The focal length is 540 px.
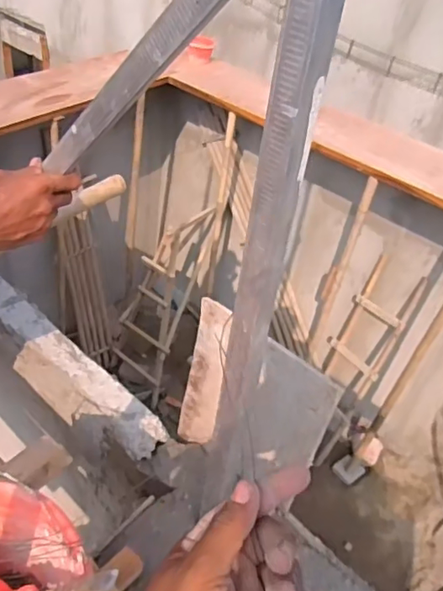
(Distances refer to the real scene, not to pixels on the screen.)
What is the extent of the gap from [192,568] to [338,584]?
25.05 inches

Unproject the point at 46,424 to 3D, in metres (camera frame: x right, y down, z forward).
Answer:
(-0.376, 0.275, 1.159)

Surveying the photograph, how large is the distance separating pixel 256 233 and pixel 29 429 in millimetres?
998

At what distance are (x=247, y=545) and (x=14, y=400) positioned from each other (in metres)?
1.071

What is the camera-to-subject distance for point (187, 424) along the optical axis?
100.1 cm

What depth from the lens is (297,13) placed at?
1.221ft

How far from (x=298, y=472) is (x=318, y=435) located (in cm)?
44.6

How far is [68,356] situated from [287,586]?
33.03 inches

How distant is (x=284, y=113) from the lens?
41.4 centimetres

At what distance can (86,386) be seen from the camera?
1.027 metres

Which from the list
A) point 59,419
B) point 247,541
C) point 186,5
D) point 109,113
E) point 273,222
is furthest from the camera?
point 59,419

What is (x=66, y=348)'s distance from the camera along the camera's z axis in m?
1.082

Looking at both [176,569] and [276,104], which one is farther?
[276,104]

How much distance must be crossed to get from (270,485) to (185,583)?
78 millimetres

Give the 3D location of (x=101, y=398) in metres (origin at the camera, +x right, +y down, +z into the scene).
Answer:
(-0.227, 0.191, 1.018)

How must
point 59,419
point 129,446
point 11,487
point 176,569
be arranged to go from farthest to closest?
1. point 59,419
2. point 129,446
3. point 11,487
4. point 176,569

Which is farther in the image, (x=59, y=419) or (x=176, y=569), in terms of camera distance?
(x=59, y=419)

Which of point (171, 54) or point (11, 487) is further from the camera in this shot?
point (11, 487)

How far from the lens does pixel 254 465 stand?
89.9cm

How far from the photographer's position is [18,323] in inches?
43.63

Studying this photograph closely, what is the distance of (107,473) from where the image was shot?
1078 millimetres

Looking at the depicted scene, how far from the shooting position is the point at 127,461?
1027mm

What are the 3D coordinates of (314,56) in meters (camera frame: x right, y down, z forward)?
(0.067, -0.173, 0.386)
